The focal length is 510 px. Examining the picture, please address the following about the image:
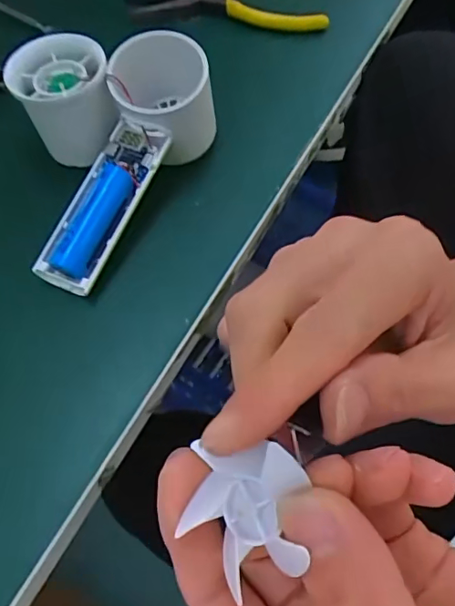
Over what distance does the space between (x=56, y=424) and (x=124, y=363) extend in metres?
0.09

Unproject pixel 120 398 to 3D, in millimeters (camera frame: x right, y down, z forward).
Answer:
(-114, 104, 553)

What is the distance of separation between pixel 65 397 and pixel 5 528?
0.463 ft

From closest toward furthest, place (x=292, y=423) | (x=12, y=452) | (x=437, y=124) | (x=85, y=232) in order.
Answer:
(x=292, y=423) → (x=85, y=232) → (x=437, y=124) → (x=12, y=452)

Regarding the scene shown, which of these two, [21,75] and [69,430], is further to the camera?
[69,430]

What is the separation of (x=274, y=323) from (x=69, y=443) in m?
0.45

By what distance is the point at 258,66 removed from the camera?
429 millimetres

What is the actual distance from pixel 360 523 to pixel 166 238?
22.1 centimetres

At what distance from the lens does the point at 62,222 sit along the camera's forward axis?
29.6 cm

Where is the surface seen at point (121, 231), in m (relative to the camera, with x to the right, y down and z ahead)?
(-0.059, -0.040, 0.294)

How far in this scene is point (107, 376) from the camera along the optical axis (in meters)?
0.54

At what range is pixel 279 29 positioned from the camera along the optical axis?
413mm

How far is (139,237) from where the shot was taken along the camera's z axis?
0.995 ft

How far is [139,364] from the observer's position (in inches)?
21.45

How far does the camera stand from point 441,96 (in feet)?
1.35

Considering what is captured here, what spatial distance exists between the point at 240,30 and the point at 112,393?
0.36 meters

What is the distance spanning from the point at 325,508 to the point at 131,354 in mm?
439

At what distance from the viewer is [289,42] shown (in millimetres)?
419

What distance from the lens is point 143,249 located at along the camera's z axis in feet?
1.00

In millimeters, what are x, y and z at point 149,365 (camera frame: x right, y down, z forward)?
(-82, 67, 544)

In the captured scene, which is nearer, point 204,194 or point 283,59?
point 204,194

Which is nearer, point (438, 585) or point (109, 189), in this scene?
point (438, 585)

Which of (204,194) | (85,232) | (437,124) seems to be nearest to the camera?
(85,232)
